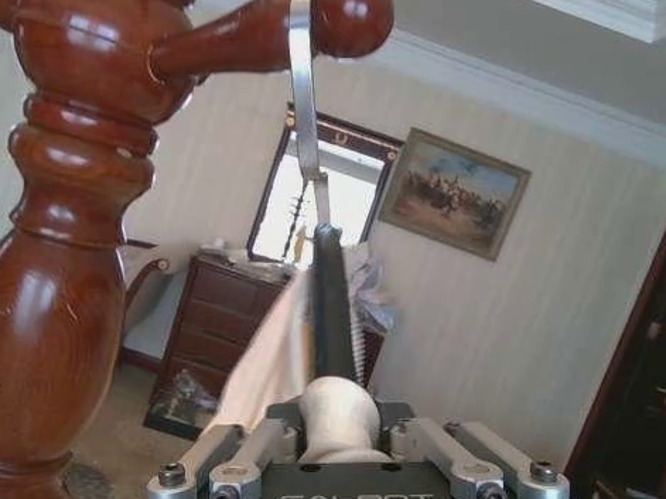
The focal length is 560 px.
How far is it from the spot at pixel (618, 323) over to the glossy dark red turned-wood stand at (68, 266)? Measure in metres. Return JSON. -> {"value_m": 3.987}
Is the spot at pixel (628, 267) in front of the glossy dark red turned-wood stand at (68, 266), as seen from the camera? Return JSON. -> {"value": false}
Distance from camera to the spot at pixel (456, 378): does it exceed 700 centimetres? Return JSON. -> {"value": false}
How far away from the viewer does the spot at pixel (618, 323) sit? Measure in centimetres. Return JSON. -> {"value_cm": 368.6}
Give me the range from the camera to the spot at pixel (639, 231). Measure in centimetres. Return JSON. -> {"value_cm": 365.2}
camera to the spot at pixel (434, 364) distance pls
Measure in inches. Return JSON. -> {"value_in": 144.1}
